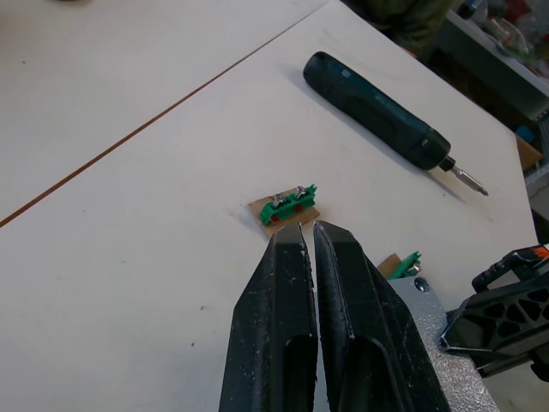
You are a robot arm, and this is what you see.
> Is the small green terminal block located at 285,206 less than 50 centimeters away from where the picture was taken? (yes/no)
yes
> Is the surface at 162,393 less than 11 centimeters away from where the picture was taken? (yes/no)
no
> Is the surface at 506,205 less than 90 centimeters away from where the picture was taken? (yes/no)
yes
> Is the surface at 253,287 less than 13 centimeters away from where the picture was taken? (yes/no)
yes
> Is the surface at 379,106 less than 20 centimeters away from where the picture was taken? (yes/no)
no
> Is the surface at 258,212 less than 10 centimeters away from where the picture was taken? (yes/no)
no
